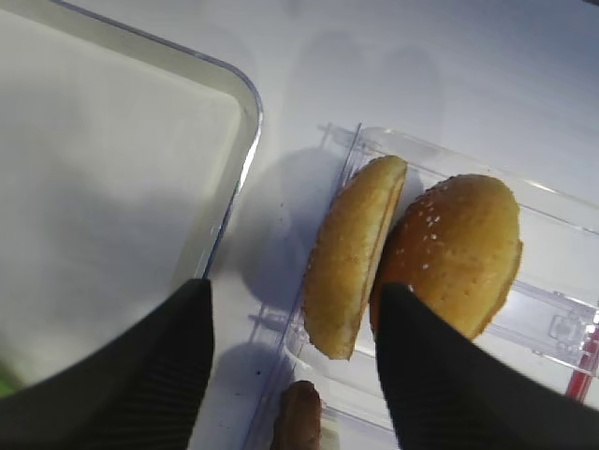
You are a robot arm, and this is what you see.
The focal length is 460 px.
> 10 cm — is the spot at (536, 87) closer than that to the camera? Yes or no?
No.
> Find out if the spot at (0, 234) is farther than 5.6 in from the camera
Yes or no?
Yes.
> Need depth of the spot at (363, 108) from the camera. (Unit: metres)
0.273 m, roughly.
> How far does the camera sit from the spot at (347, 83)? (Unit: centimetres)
About 27.3 cm from the camera.
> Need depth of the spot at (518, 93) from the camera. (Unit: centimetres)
The camera is 27.4 cm from the spot at (518, 93).
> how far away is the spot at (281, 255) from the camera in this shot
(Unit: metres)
Maybe 0.272 m.
